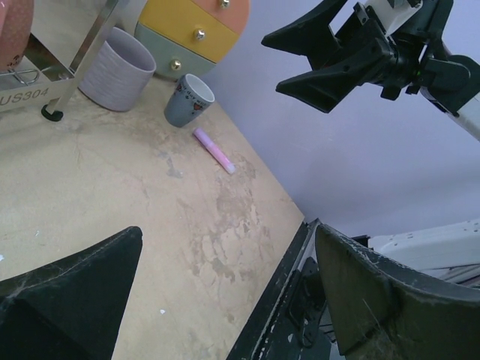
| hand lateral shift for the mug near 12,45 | Left: 8.5in |
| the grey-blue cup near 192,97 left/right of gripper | Left |
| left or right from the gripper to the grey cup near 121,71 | Left |
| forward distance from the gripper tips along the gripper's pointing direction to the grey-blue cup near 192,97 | 15.0in |
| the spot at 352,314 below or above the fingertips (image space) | Below |
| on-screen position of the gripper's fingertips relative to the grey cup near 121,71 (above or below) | Below |
